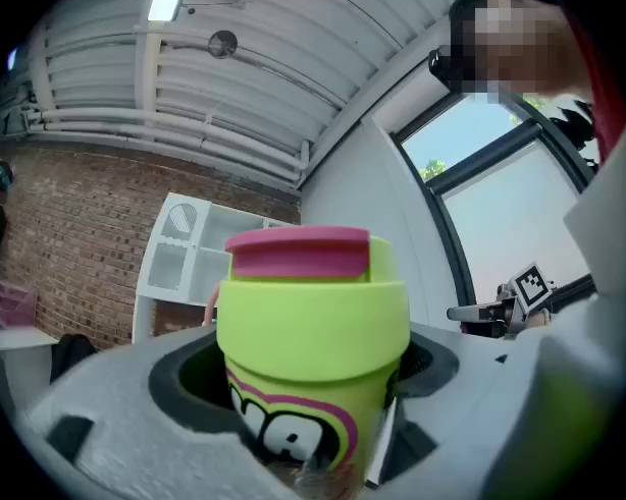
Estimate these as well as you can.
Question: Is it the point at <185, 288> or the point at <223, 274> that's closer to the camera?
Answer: the point at <185, 288>

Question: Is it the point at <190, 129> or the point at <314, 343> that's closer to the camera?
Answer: the point at <314, 343>

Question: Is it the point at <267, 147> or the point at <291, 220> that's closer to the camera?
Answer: the point at <267, 147>

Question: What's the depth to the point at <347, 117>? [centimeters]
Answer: roughly 112.7 cm

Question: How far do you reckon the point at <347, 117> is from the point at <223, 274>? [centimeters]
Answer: roughly 170.9 cm

